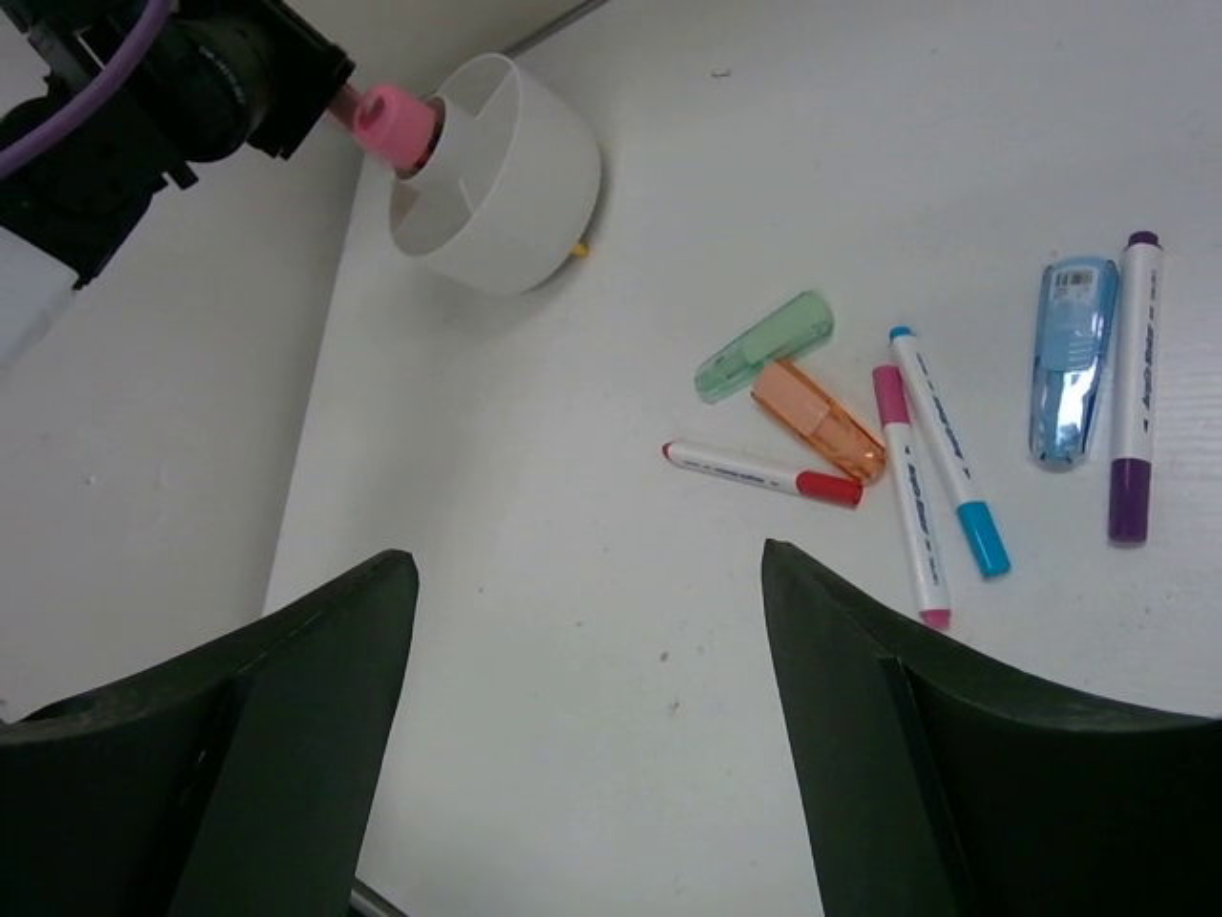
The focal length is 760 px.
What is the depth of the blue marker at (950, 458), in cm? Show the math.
Actual span ≈ 12.3 cm
Opposite edges: (896, 327), (999, 574)
Span in pixels = sqrt((999 - 896)^2 + (574 - 327)^2) = 268 px
Distance = focal length * actual span / span in pixels = 760 * 12.3 / 268 = 34.9 cm
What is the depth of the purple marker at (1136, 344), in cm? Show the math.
Actual span ≈ 12.4 cm
Opposite edges: (1126, 543), (1143, 232)
Span in pixels = sqrt((1143 - 1126)^2 + (543 - 232)^2) = 311 px
Distance = focal length * actual span / span in pixels = 760 * 12.4 / 311 = 30.3 cm
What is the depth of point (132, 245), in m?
0.74
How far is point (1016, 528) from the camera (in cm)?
30.9
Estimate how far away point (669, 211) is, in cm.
49.5
